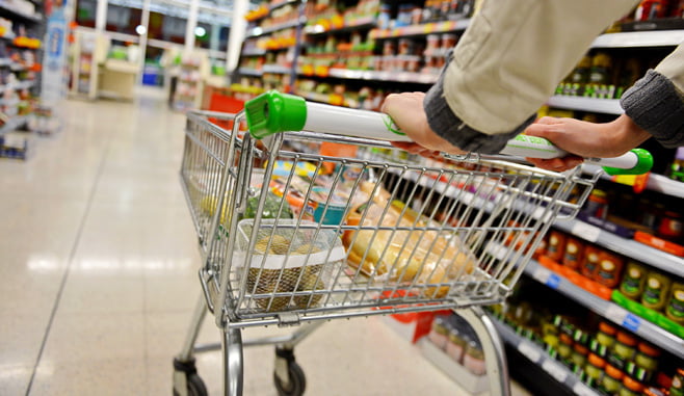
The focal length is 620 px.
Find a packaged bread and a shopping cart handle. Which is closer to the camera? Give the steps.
Packaged bread: pixel (404, 246), depth ≈ 97.8 cm
Shopping cart handle: pixel (385, 128), depth ≈ 74.4 cm
Depths: 74.4 < 97.8
Closer: shopping cart handle
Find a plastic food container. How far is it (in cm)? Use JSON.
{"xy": [286, 263], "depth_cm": 88.0}
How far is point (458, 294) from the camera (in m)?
1.061
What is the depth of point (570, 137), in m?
0.850
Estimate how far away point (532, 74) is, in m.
0.618
